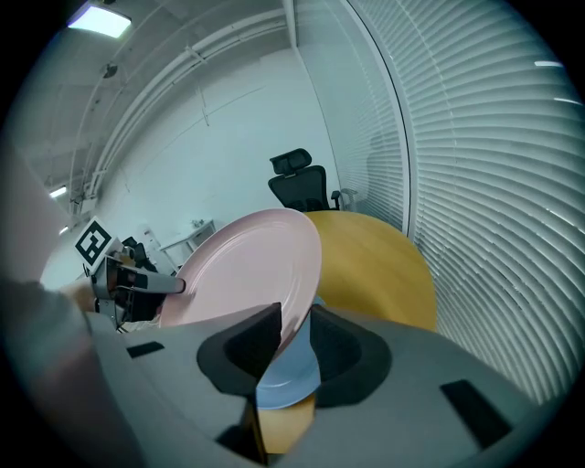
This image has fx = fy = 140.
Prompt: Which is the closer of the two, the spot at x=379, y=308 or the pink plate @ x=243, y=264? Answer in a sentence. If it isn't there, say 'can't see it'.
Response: Between the spot at x=379, y=308 and the pink plate @ x=243, y=264, the one that comes first in depth is the pink plate @ x=243, y=264.

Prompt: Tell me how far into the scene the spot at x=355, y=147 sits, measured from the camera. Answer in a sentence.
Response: The spot at x=355, y=147 lies at roughly 78.6 cm from the camera.

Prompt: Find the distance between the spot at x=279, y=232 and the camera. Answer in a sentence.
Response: The camera sees the spot at x=279, y=232 at a depth of 17.7 cm.

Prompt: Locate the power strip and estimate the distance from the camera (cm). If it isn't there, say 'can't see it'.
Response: can't see it

